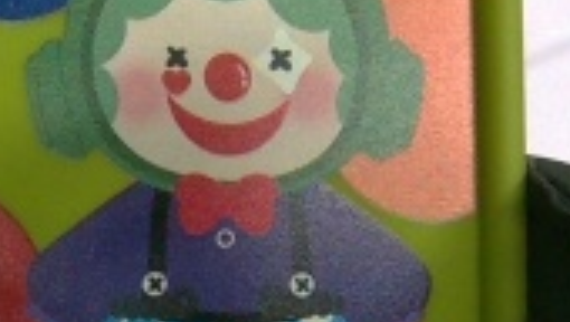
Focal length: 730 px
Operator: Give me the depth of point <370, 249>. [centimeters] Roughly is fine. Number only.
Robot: 8
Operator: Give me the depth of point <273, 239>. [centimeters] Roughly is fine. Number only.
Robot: 8
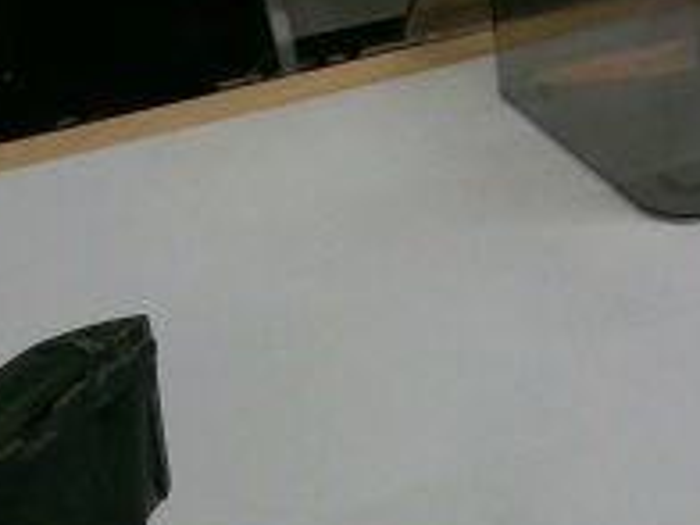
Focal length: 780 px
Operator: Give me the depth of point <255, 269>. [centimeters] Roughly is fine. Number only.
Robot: 30
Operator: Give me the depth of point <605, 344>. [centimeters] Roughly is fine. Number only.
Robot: 23
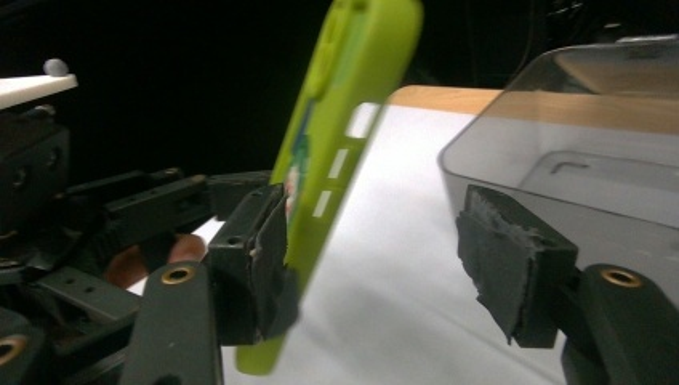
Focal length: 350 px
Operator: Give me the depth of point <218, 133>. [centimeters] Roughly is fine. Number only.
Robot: 83
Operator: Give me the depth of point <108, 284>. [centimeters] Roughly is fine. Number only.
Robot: 12
